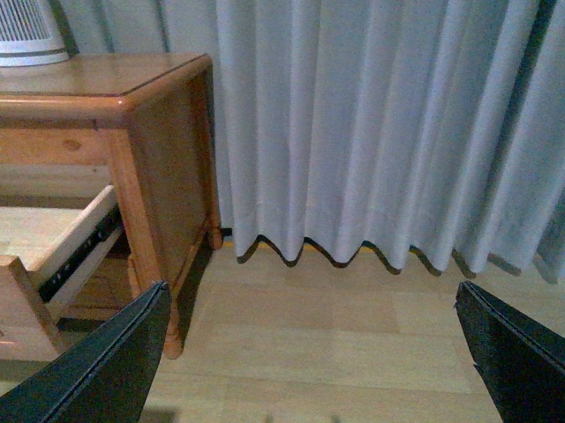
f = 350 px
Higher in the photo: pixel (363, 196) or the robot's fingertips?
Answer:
pixel (363, 196)
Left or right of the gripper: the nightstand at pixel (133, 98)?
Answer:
left
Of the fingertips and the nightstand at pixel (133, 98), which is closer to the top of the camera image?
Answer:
the nightstand at pixel (133, 98)
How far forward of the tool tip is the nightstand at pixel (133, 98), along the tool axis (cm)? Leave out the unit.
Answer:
36.7
